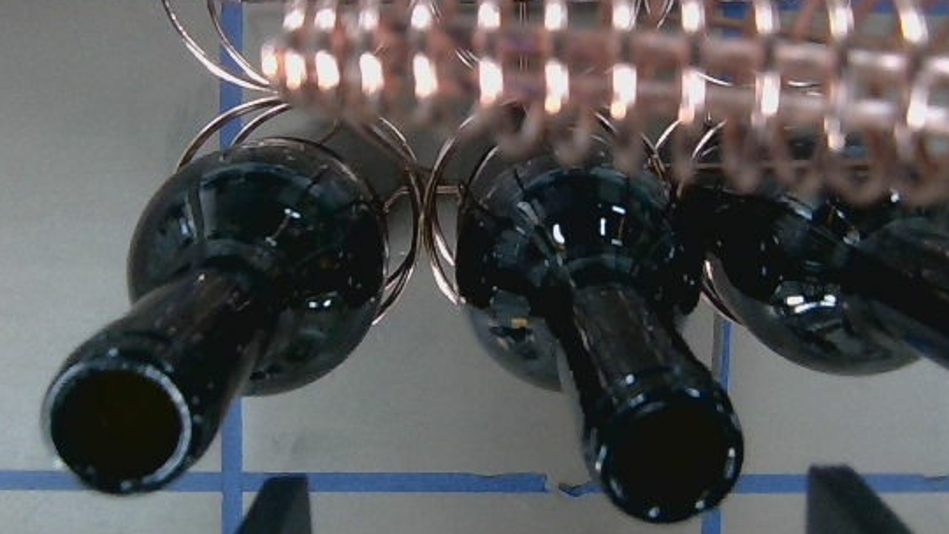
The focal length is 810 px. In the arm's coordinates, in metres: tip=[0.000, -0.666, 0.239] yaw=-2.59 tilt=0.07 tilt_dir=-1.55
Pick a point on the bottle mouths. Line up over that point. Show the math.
Bottle mouths: at (665, 443)
Spot straight below the gripper: (525, 382)
Offset right in the image ≈ 0.017 m
Offset up in the image ≈ 0.014 m, after correcting for the viewing angle (in raw pixels, the point is below the landing spot)
Image right, in the arm's axes = (cos(yaw), sin(yaw)) = (cos(-2.59), sin(-2.59)) = (-0.852, -0.524)
Image up, in the arm's axes = (-sin(yaw), cos(yaw)) = (0.524, -0.852)
Move = offset right * image right + offset up * image up = 0.017 * (-0.852, -0.524) + 0.014 * (0.524, -0.852) = (-0.007, -0.021) m
New position = tip + move = (0.000, -0.666) + (-0.007, -0.021) = (-0.007, -0.687) m
Distance to move = sqrt((-0.007)^2 + (-0.021)^2) = 0.022 m
Lined up before moving (within 0.02 m)? 0.022 >= 0.02, so no
